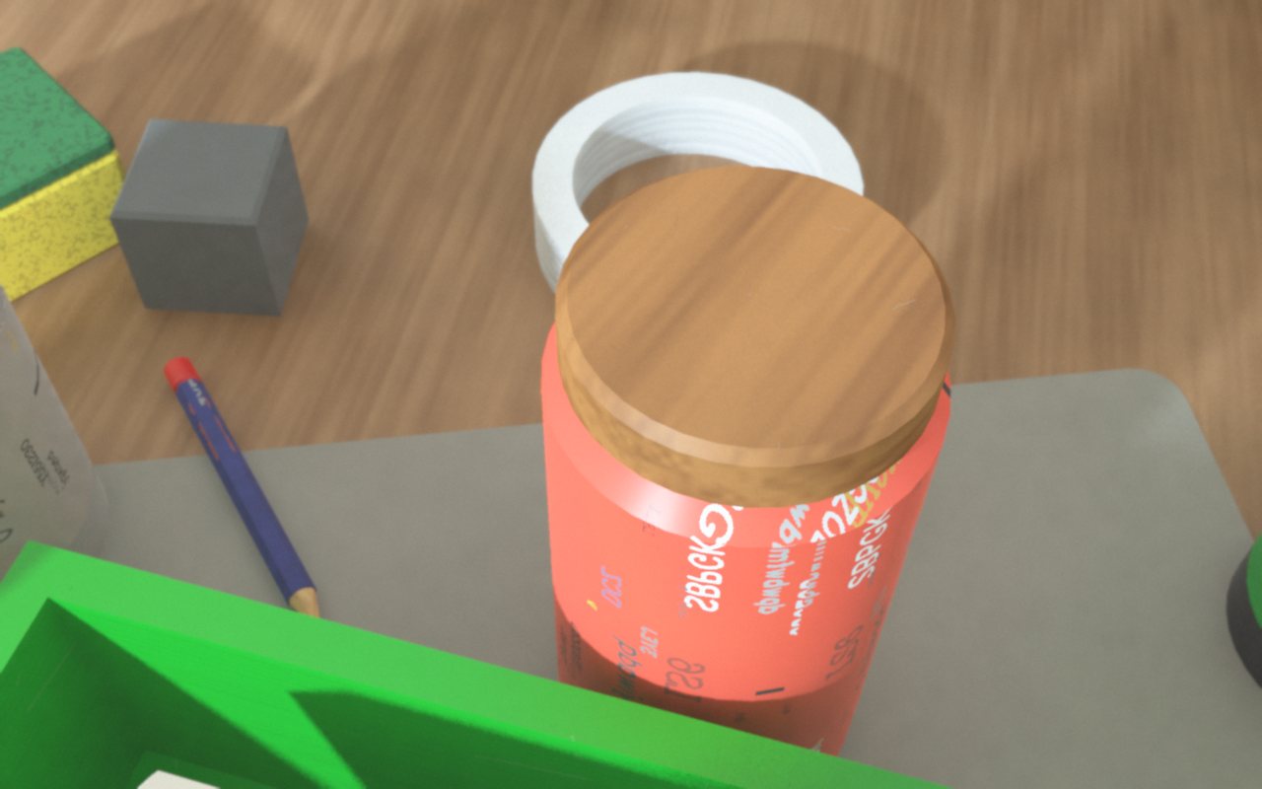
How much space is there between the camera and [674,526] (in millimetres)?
219

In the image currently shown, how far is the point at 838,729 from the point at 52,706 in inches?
6.42

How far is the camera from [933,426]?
0.754 ft

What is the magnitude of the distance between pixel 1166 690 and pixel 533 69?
288 millimetres

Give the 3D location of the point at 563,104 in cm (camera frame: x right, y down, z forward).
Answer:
(-2.3, -9.9, 47.3)

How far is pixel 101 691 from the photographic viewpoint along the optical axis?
0.297 metres

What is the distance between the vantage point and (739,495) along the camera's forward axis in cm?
21.1

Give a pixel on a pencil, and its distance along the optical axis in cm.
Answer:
[243, 487], 36.5 cm

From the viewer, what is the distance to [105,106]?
46.9 cm

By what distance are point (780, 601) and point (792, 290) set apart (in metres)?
0.052

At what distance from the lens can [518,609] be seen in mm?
353

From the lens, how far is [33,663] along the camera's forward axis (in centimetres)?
26.8

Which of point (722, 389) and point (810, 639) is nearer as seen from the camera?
point (722, 389)

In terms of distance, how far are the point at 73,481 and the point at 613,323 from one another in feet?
0.605

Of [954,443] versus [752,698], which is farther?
[954,443]

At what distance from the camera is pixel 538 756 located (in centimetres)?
26.2

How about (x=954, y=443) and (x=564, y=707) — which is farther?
(x=954, y=443)

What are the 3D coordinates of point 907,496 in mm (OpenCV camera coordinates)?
(45, 17, 225)
